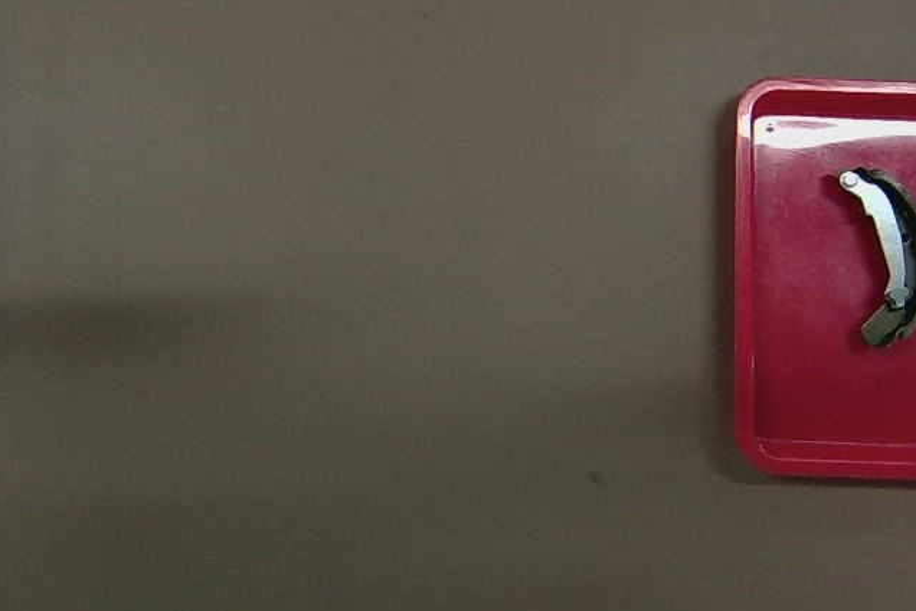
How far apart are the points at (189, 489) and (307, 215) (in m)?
0.254
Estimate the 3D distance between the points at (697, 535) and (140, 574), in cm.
46.9
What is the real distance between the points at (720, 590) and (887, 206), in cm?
35.2
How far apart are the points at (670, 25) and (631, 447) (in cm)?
37.2
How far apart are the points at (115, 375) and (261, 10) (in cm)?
34.3
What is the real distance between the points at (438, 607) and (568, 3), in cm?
53.2
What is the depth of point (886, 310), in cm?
82.5
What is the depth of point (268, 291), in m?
0.851
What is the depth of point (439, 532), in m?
0.833
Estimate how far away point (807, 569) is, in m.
0.822
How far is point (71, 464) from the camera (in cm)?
83.7
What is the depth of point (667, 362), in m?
0.844
